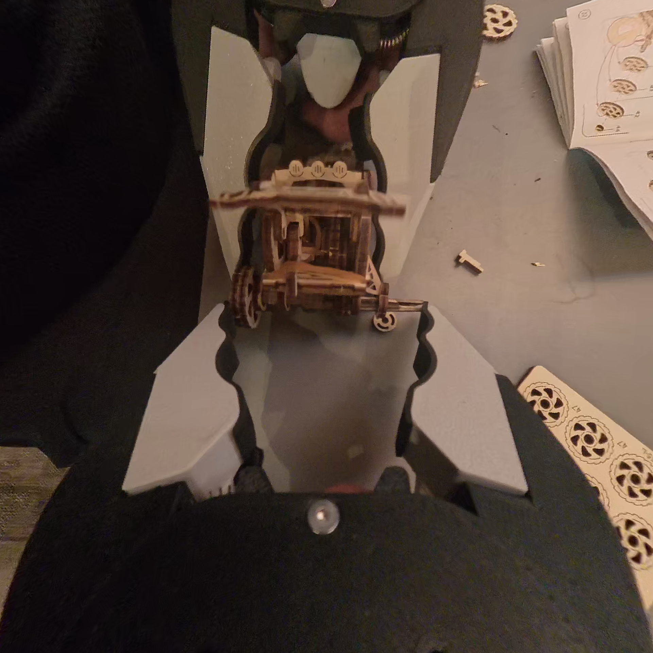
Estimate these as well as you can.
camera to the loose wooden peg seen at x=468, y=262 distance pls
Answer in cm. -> 16.0 cm
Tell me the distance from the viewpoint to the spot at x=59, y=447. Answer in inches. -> 7.8 in
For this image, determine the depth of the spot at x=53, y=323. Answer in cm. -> 17.0 cm
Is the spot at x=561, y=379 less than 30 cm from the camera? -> yes
